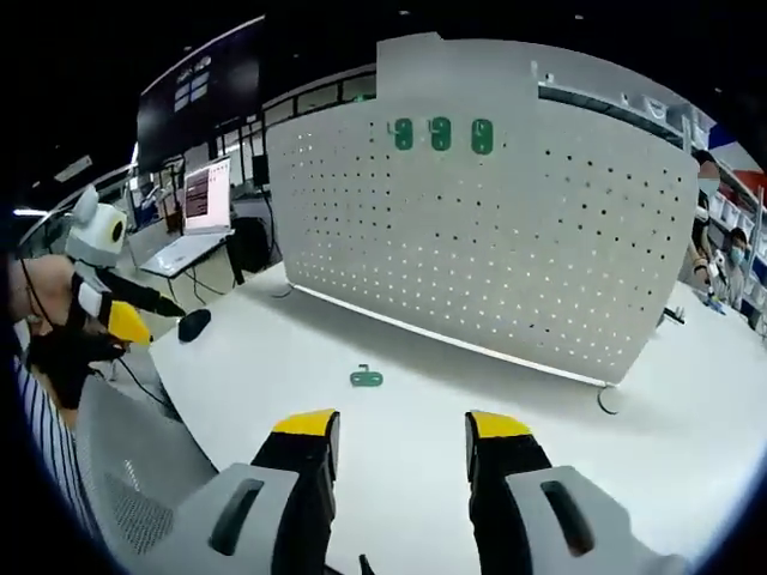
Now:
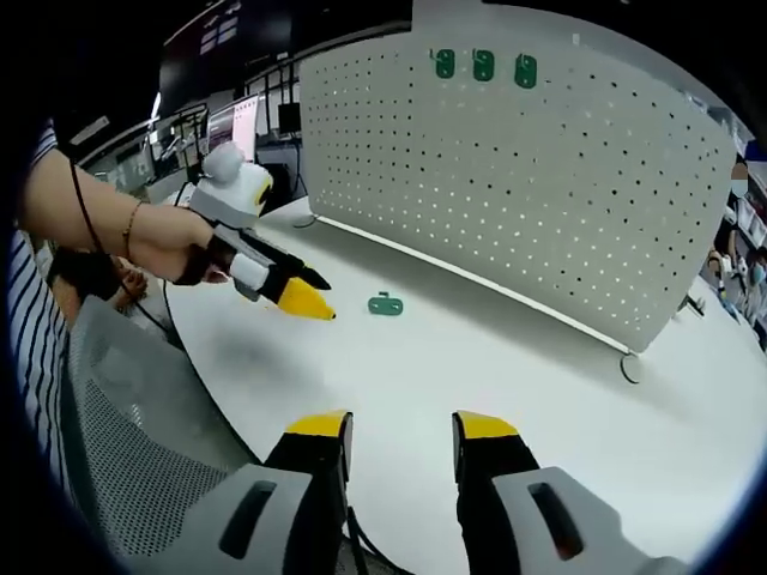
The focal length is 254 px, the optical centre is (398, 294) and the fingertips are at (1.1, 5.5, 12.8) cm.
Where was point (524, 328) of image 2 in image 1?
[498, 383]
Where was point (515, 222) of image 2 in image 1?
[482, 287]
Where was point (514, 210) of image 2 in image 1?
[480, 276]
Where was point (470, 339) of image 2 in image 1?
[446, 401]
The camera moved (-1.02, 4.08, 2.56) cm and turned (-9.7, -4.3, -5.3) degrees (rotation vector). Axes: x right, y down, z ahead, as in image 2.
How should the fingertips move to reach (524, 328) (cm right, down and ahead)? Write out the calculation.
Same point in image 1: (498, 383)
Lens distortion: too large to triangulate
Depth ≈ 31.5 cm
Right of the camera ≈ 17.1 cm
Down from the camera ≈ 4.7 cm
Offset = (right, down, depth) - fingertips = (17.1, 4.7, 31.5) - (1.1, 5.5, 12.8) = (16.0, -0.8, 18.7) cm
Between the fingers? no
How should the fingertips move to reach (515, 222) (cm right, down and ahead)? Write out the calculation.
Same point in image 1: (482, 287)
Lens distortion: too large to triangulate
Depth ≈ 29.8 cm
Right of the camera ≈ 15.3 cm
Down from the camera ≈ -9.5 cm
Offset = (right, down, depth) - fingertips = (15.3, -9.5, 29.8) - (1.1, 5.5, 12.8) = (14.2, -15.0, 17.0) cm
Between the fingers? no
